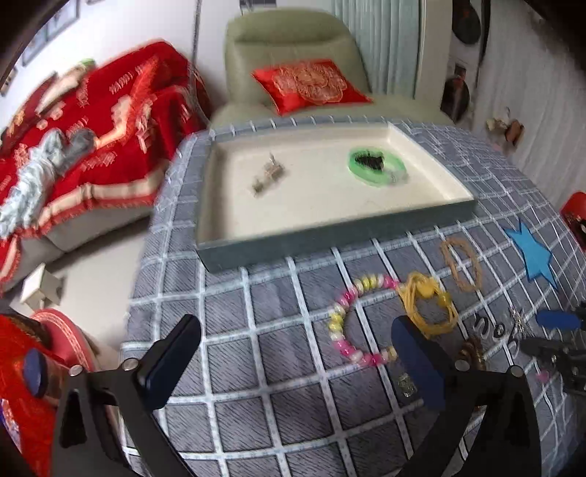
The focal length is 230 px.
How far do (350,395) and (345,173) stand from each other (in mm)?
234

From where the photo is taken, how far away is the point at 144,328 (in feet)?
0.47

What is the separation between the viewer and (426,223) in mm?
194

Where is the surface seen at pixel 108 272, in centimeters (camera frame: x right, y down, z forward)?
(-93.9, 10.8, 84.7)

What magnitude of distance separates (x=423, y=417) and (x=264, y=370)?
0.11 m

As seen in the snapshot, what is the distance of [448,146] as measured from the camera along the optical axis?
345 millimetres

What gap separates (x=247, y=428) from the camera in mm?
108

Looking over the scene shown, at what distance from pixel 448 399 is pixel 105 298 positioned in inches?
47.06

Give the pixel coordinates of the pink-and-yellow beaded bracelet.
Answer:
[357,319]

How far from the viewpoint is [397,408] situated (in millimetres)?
108

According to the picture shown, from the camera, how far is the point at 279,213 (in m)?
0.22

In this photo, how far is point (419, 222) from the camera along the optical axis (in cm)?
19.0

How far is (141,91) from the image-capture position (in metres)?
0.59

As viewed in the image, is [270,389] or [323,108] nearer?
[270,389]

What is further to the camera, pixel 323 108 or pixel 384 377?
pixel 323 108

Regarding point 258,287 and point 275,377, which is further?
point 258,287

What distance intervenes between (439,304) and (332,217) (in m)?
0.13

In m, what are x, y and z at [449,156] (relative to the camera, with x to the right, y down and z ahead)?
(0.281, -0.172, 0.316)
